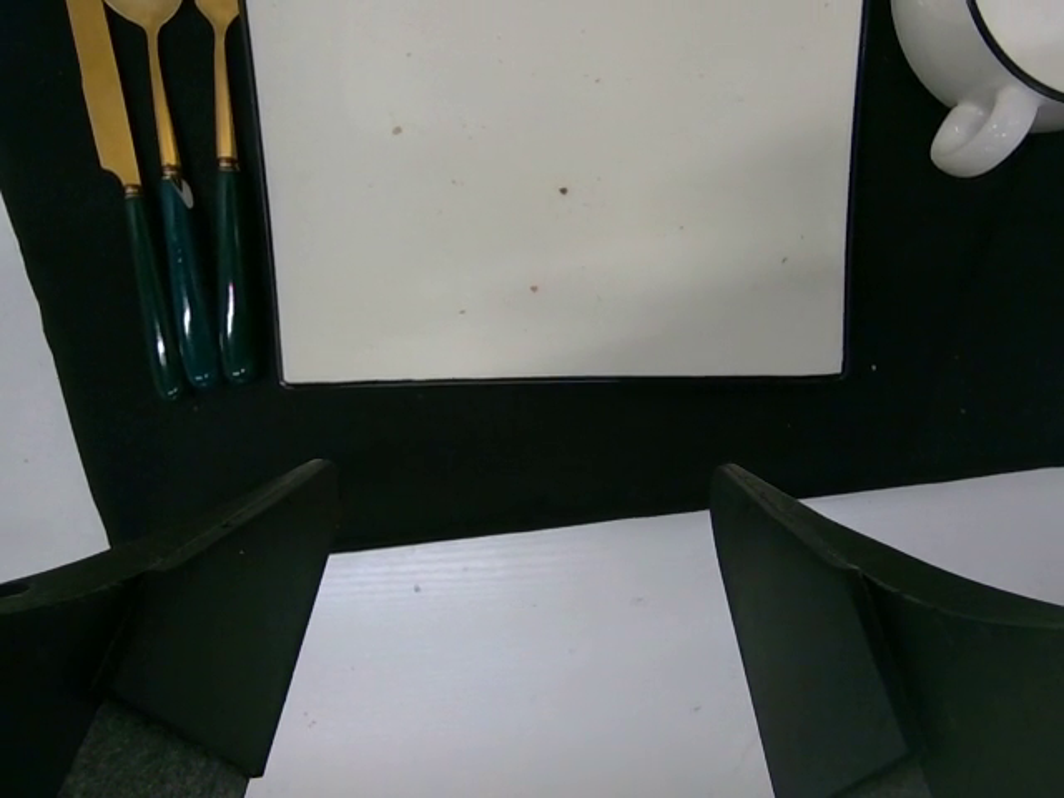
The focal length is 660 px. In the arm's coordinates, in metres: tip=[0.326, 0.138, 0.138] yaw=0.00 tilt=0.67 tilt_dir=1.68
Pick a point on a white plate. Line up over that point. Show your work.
White plate: pixel (556, 185)
Spot straight below the gripper: (557, 387)
Gap right in the picture ~ -0.001 m
Gap up in the picture ~ 0.075 m
Picture right, in the arm's axes = (cos(yaw), sin(yaw)) = (cos(0.00), sin(0.00)) = (1.000, 0.000)
Picture up, in the arm's axes = (-sin(yaw), cos(yaw)) = (0.000, 1.000)
Move = gap right * picture right + gap up * picture up = -0.001 * (1.000, 0.000) + 0.075 * (0.000, 1.000) = (-0.001, 0.075) m
New position = tip + move = (0.326, 0.138) + (-0.001, 0.075) = (0.325, 0.213) m
Distance to move = sqrt((-0.001)**2 + 0.075**2) = 0.075 m
Already lined up (within 0.02 m)? 0.075 >= 0.02, so no
